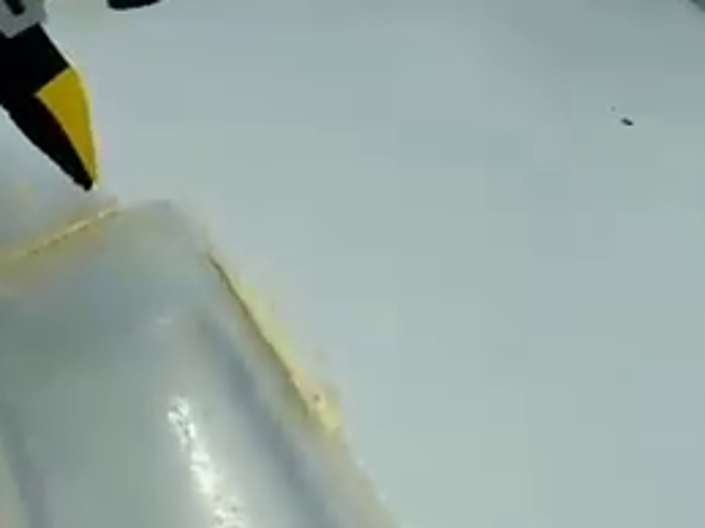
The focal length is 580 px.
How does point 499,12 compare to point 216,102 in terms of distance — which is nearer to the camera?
point 216,102

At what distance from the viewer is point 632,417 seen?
24.5 cm

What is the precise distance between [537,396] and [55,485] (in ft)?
0.702

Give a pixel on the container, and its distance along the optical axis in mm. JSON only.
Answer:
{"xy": [153, 496], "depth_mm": 200}

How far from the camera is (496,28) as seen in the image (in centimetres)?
49.3

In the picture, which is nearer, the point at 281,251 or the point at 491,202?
the point at 281,251

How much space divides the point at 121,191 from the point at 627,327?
28.7cm

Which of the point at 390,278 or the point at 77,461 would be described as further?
the point at 390,278

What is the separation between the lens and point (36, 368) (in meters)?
0.234

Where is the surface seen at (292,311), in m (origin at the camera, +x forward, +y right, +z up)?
(0.264, -0.028, -0.022)

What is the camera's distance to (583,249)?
12.28 inches

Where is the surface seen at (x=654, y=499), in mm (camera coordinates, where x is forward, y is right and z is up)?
(220, 144, -90)

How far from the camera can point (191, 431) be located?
0.220 m

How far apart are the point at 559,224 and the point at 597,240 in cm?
2.5

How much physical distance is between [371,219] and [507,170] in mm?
104

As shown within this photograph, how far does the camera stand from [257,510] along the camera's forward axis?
201mm

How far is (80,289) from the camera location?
265 mm

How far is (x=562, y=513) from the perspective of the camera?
212 millimetres
